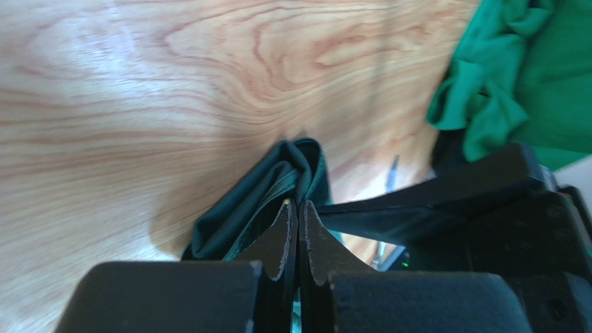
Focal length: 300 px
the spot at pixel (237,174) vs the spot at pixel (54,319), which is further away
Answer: the spot at pixel (237,174)
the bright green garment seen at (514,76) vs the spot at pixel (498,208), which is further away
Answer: the bright green garment seen at (514,76)
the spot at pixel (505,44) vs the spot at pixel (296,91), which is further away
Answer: the spot at pixel (505,44)
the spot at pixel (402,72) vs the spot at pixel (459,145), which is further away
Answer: the spot at pixel (459,145)
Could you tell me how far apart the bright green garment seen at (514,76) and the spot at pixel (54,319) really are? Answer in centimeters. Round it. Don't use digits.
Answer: fifty-five centimetres
